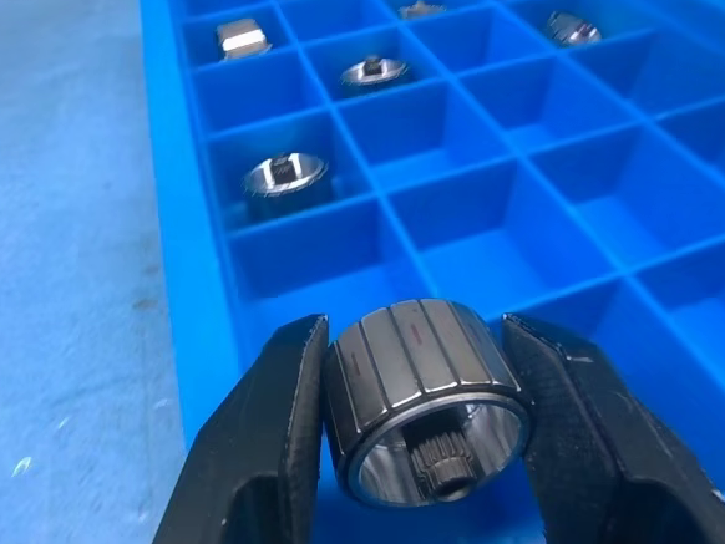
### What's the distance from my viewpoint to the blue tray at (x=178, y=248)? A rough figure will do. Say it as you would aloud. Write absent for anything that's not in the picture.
five inches

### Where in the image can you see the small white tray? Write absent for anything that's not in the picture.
absent

